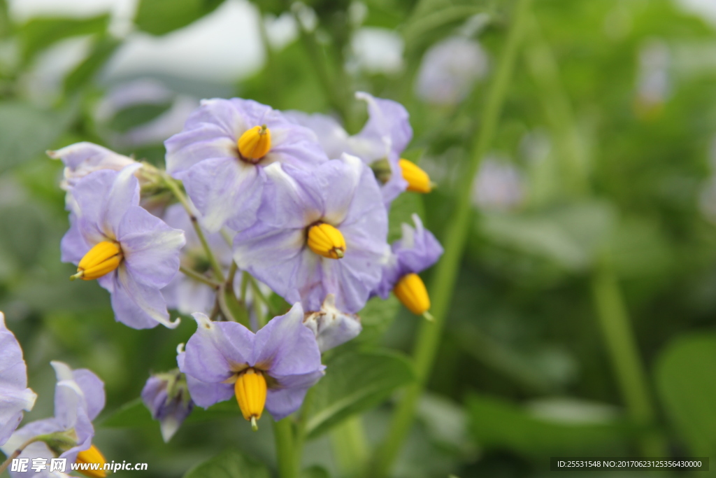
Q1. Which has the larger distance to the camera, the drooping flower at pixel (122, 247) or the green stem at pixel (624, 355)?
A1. The green stem.

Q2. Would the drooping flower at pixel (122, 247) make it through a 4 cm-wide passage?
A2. Yep.

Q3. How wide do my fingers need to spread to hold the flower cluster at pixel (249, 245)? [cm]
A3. 6.5 cm.

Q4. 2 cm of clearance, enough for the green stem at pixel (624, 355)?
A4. Yep.

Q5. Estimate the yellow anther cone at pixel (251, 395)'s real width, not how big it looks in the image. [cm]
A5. 0.5 cm.

